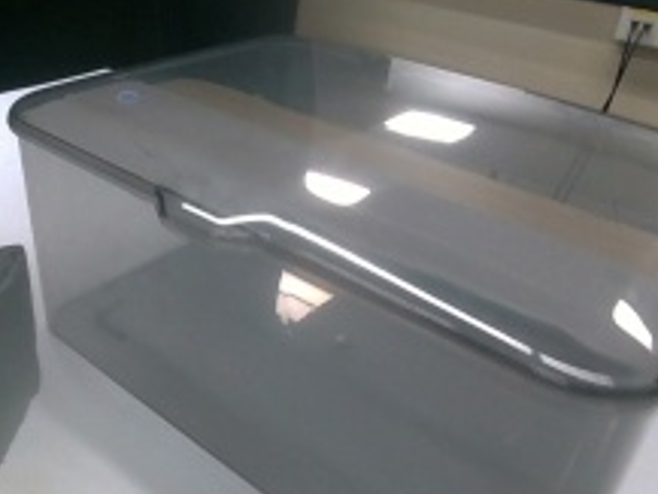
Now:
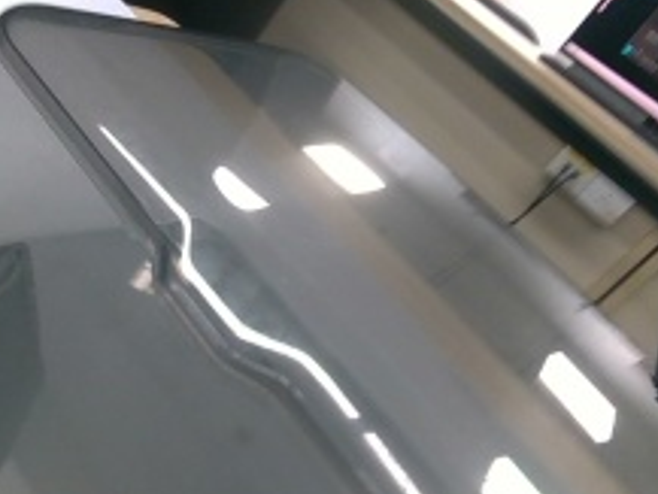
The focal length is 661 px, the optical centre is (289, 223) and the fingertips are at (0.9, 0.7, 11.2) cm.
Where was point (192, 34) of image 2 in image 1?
[176, 61]
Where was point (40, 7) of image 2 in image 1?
[36, 93]
